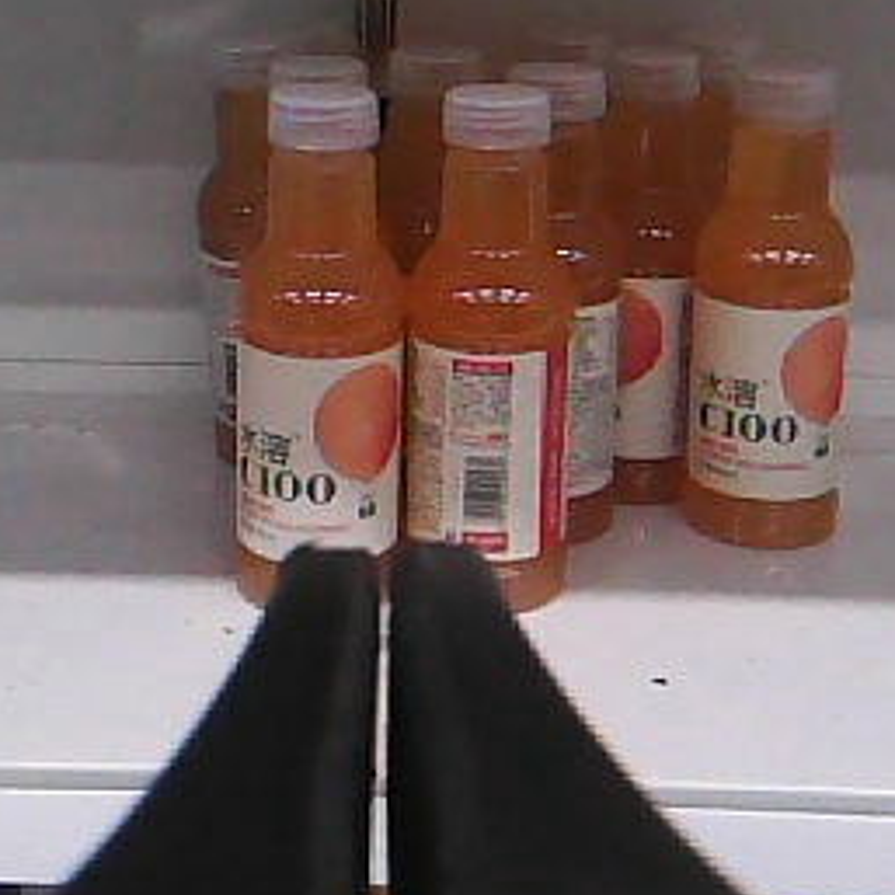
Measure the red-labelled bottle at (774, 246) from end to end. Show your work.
Actual span ≈ 19.5 cm
Endpoints: (756, 544), (785, 68)
Apparent span = √((785 - 756)² + (544 - 68)²) = 477 px
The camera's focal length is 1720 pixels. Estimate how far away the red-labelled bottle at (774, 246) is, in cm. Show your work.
Distance = focal length × actual span / apparent span = 1720 × 19.5 / 477 = 70.3 cm
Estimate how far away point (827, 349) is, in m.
0.690
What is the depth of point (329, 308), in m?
0.619
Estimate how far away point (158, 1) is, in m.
0.828
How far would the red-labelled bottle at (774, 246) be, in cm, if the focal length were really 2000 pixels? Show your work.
Distance = focal length × actual span / apparent span = 2000 × 19.5 / 477 = 81.8 cm
